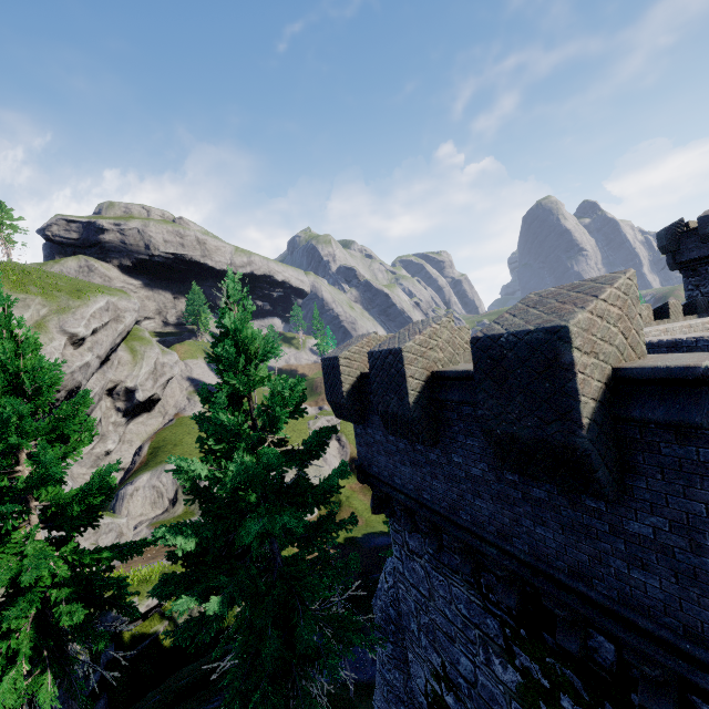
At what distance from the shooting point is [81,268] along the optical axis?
6525 centimetres

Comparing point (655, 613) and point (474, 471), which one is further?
point (474, 471)

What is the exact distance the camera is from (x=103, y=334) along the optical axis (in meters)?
37.8

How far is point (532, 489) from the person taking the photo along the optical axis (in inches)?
181

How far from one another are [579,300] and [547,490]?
7.66 ft

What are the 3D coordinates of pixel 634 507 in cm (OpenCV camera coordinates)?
(277, 152, 351)

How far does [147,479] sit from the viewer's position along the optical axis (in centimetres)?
3994

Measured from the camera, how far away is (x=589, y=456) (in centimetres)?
338

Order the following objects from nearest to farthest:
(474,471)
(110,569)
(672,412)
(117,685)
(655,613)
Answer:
(672,412)
(655,613)
(474,471)
(110,569)
(117,685)

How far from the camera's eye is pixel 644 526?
3.45 meters

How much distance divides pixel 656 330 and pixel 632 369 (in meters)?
10.7

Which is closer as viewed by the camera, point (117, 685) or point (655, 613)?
point (655, 613)

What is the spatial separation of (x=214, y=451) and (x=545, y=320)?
8.91 meters

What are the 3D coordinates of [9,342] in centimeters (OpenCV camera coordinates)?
(-847, -29, 870)

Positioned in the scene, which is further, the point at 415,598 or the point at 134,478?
the point at 134,478

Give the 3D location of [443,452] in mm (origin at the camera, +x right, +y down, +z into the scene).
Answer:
(1565, 1721, 6223)

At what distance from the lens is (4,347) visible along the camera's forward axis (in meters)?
8.47

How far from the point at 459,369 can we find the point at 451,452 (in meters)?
1.47

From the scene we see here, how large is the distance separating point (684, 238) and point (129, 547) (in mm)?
36536

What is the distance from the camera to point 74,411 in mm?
9891

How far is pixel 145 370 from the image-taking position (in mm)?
48000

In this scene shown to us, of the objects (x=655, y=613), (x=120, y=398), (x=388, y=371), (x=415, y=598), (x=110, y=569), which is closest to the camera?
(x=655, y=613)

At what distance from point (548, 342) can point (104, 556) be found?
12.4 metres
